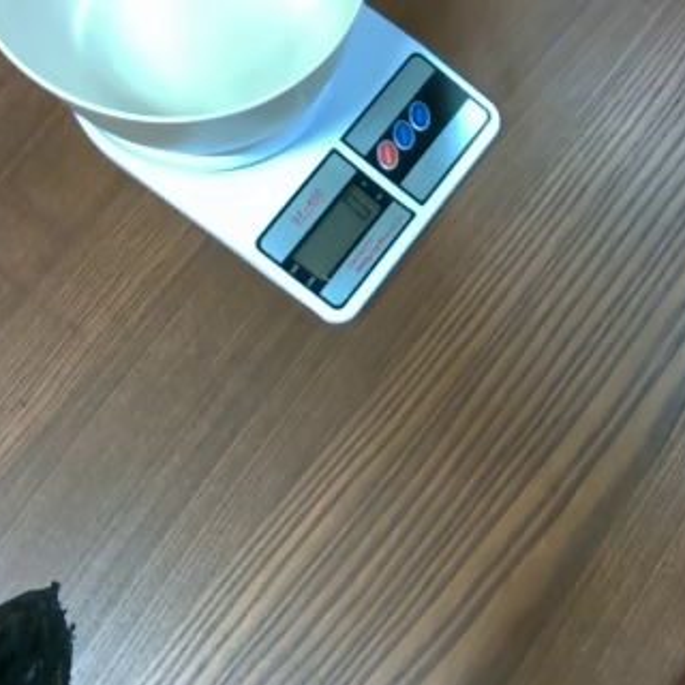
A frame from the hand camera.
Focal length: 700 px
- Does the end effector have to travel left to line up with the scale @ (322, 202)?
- Yes
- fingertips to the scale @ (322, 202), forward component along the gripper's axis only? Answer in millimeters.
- Approximately 293 mm
